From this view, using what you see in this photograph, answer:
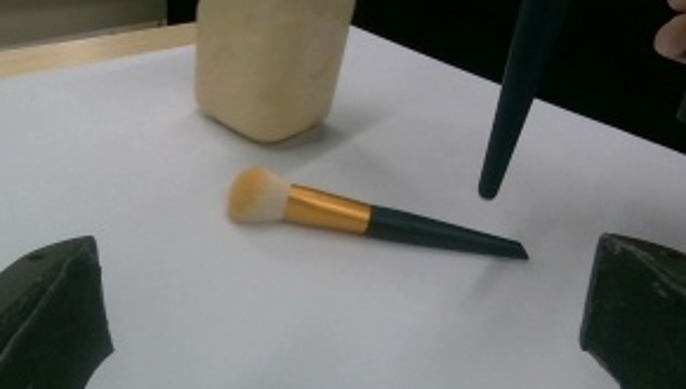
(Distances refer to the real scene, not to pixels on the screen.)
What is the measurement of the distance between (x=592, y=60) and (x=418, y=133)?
0.440 m

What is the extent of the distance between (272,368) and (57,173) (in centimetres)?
17.2

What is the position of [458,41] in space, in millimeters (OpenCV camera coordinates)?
(174, -234, 821)

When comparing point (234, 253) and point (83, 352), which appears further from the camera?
point (234, 253)

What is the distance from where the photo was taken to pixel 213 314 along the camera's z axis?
8.59 inches

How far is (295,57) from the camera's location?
12.42 inches

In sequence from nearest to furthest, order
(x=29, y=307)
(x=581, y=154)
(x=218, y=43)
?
(x=29, y=307) < (x=218, y=43) < (x=581, y=154)

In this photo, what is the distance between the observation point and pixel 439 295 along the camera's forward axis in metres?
0.264

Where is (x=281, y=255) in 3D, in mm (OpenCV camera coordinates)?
(-32, 32, 261)

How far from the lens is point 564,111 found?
1.719 feet

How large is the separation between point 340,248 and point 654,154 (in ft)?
1.150

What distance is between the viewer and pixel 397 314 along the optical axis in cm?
24.5

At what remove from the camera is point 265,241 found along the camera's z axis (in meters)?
0.267

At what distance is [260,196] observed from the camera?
0.268 m

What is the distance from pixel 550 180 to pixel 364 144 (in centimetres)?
14.1

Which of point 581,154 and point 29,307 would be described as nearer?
point 29,307

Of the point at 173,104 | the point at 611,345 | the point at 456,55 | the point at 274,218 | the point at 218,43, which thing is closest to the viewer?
the point at 611,345

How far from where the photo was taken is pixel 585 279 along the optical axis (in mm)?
305

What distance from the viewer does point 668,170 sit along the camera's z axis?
45.8 cm

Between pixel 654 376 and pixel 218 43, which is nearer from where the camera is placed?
pixel 654 376

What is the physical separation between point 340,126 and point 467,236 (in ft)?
0.485

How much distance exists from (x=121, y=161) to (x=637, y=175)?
0.395m

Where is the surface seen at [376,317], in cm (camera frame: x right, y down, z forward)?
(1.5, 5.8, 24.1)
